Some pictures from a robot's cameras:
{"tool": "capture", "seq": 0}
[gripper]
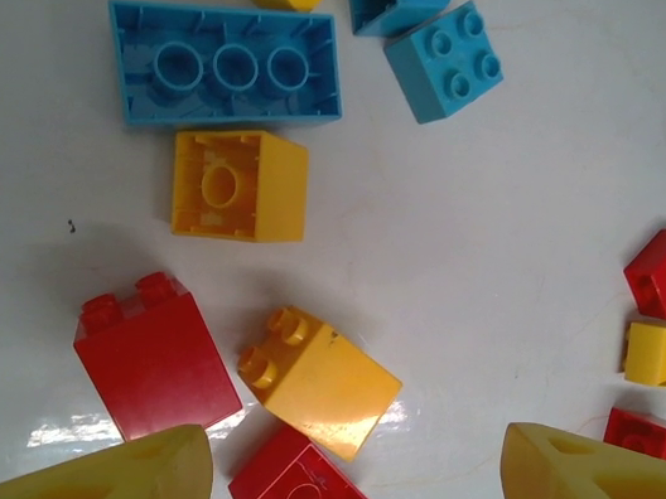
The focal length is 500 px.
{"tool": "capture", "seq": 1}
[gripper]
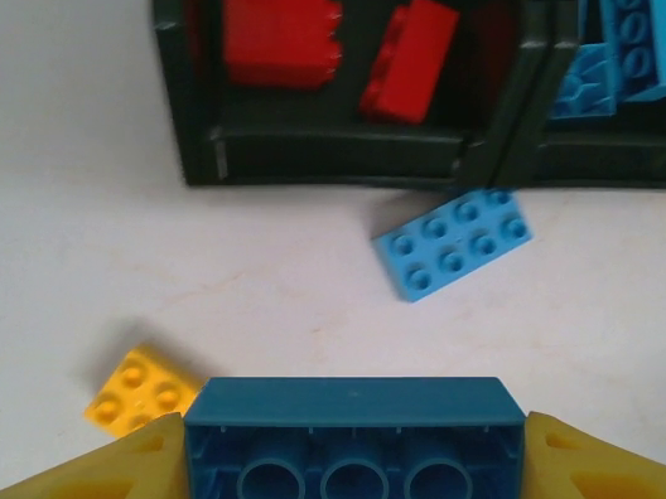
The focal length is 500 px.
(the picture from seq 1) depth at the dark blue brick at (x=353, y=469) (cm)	9
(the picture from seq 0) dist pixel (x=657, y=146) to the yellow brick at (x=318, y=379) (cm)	23
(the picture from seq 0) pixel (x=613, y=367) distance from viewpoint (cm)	26
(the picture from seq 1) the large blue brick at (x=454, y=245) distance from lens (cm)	21
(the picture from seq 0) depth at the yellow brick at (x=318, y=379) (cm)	15
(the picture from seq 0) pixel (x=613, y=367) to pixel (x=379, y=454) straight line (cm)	15
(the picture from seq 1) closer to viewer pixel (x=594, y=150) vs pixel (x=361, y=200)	pixel (x=594, y=150)
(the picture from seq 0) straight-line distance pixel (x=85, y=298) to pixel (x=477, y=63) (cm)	16
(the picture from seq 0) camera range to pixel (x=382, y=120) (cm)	19
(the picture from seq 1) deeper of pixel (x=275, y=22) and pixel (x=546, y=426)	pixel (x=275, y=22)
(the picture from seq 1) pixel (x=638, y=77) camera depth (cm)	22
